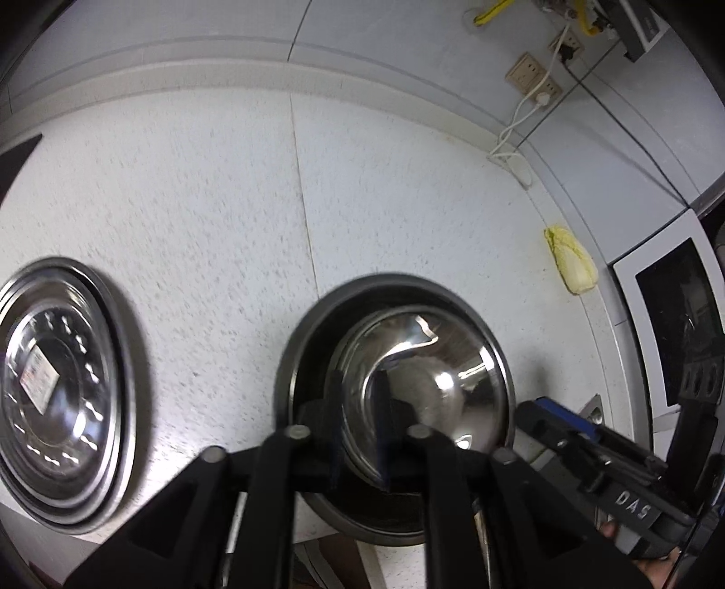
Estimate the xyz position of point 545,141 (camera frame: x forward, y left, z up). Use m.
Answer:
(0.475, -0.449, 0.395)

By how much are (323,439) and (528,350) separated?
305mm

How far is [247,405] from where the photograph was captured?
0.160 metres

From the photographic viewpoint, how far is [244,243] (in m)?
0.207

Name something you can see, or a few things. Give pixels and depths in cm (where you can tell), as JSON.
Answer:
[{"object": "black-and-white appliance", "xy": [671, 317]}, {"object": "yellow cloth", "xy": [571, 261], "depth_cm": 40.7}, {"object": "shiny steel bowl", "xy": [422, 363], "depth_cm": 20.2}, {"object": "wider steel bowl", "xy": [290, 363], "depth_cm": 13.6}]

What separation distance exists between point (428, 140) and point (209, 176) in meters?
0.379

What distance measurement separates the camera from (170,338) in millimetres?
156

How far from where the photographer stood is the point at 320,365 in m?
0.147

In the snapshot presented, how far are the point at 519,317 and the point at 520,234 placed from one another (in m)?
0.186

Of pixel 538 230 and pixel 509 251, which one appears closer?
pixel 509 251

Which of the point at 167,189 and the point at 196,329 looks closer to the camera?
the point at 196,329

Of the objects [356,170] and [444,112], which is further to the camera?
[444,112]

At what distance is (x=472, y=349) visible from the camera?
0.195 metres

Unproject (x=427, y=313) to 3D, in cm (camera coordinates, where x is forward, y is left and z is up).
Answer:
(18.7, -4.6, -0.6)

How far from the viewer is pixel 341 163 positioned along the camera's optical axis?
0.976 ft

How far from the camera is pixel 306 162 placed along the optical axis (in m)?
0.276

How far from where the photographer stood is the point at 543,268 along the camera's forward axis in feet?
1.321

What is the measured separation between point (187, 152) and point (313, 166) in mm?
144
